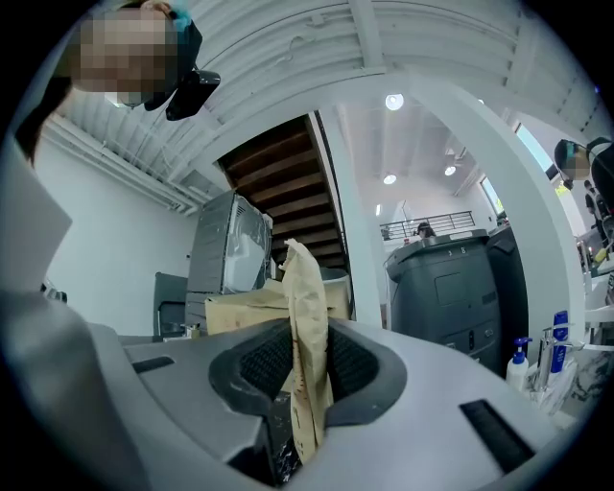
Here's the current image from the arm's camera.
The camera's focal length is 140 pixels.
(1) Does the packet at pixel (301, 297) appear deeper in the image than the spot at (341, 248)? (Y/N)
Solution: N.
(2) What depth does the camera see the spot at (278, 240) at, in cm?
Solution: About 246.3cm.
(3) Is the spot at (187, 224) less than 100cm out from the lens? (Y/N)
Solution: N.
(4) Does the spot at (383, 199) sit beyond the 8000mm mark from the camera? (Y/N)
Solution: N.
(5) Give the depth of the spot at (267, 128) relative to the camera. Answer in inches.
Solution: About 47.4in.
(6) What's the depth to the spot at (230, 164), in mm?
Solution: About 1630mm.
